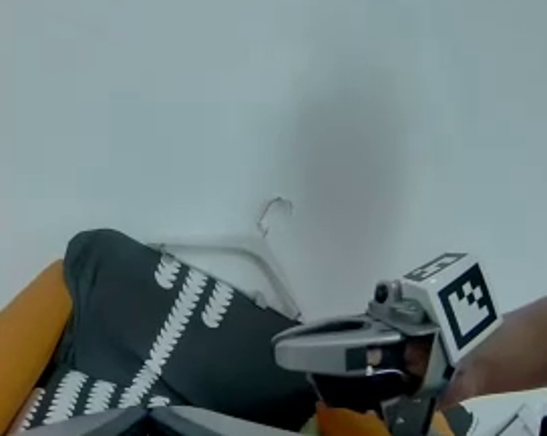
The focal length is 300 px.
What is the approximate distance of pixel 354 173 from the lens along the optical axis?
28.01 inches

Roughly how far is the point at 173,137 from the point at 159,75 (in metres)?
0.128

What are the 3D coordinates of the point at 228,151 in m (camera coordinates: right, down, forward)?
(-0.087, -0.136, 0.628)

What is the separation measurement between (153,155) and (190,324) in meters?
0.365

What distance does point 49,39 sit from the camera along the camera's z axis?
1.556 feet

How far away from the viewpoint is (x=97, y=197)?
575 mm

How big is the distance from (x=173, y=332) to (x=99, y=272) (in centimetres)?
20.5

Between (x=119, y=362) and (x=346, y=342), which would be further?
(x=119, y=362)

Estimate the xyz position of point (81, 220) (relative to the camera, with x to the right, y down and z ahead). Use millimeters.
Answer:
(-411, -5, 575)

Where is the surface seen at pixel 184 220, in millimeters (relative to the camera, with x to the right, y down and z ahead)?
(-186, 2, 636)

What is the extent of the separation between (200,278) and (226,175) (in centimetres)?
22.5

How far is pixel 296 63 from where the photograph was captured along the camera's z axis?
0.627 m

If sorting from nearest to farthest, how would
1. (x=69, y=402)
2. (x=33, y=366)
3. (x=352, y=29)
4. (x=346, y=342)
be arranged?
(x=346, y=342) < (x=33, y=366) < (x=69, y=402) < (x=352, y=29)

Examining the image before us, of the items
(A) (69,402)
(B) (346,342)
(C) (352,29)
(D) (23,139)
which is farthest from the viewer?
(C) (352,29)

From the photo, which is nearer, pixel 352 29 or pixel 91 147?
pixel 91 147

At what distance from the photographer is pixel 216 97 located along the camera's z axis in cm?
59.8

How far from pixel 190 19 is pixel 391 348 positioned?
24.72 inches

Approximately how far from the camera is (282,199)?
0.681 meters

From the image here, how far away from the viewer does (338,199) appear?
0.717 m

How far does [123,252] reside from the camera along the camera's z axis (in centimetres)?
56.8

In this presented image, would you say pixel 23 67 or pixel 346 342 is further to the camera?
pixel 23 67

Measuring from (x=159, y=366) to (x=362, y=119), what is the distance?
2.258 ft

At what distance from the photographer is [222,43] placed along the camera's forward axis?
57.8cm
